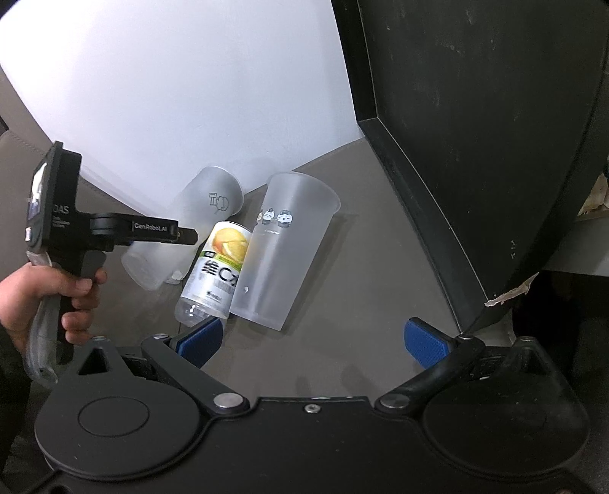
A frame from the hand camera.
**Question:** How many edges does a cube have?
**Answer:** A cube has twelve edges.

**Question:** What's the distance from my viewpoint to the point at [217, 270]? (in millimetres)
**Answer:** Around 288 millimetres

**Question:** How much distance lies between the point at [217, 270] and point [278, 68], point to point? (in millimetres)
**Answer:** Around 276 millimetres

**Question:** Give the depth of point [400, 212] relative to the camera. (in millimetres)
**Answer:** Around 300 millimetres

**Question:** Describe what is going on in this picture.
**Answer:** Two frosted, translucent cups and a bottle with a fruit-themed label lie on a grey surface. On the left, a hand holds a black handheld device, and a black gripper with blue pads spans the bottom. A white panel and a black panel stand behind the surface.

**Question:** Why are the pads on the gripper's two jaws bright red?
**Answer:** The pads on the gripper's jaws are blue, not red.

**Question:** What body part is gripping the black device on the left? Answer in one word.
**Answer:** Hand

**Question:** From the camera's point of view, is point [497, 221] more than 300 millimetres away? Yes or no?
**Answer:** No

